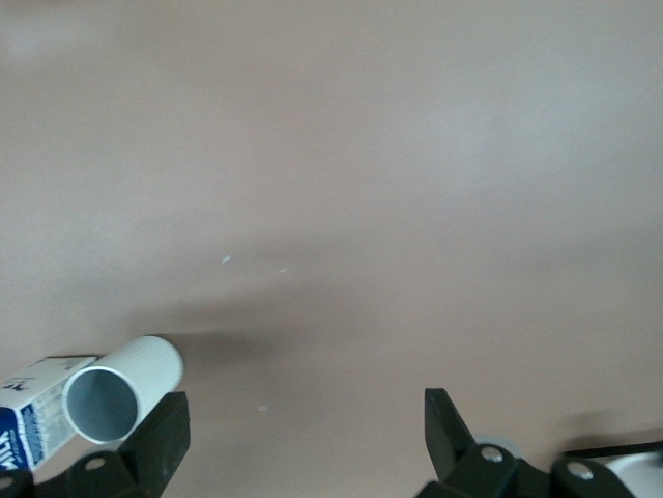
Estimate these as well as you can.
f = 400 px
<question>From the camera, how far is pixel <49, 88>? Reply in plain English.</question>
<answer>17.3 inches from the camera.</answer>
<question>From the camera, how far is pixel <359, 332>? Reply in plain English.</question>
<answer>Its depth is about 18.1 inches.</answer>
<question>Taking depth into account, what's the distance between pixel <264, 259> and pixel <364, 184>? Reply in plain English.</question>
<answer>They're about 5.5 inches apart.</answer>
